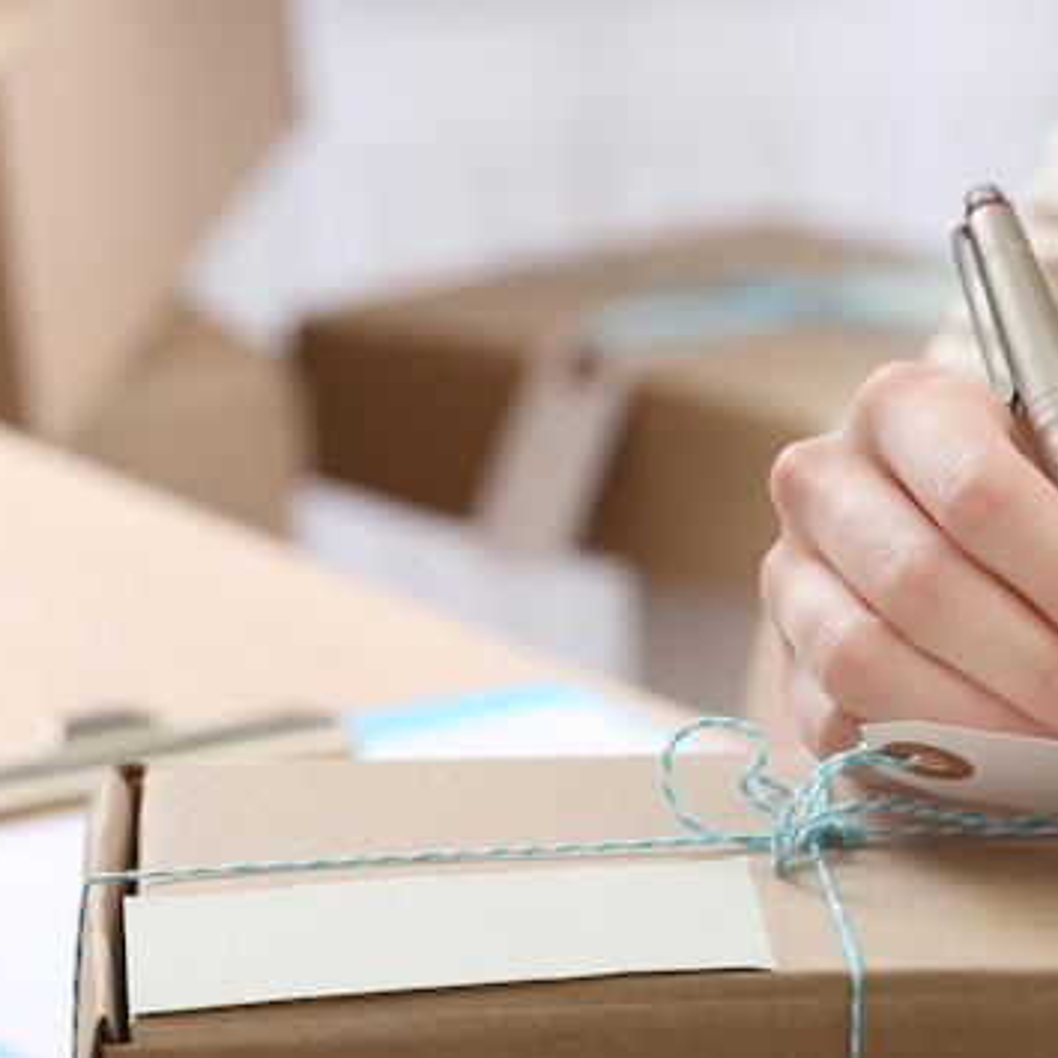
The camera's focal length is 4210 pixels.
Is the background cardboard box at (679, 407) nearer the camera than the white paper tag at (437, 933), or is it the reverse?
the white paper tag
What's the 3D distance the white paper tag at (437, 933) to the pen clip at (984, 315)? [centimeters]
approx. 22.1 centimeters
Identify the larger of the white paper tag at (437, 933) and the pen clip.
the white paper tag
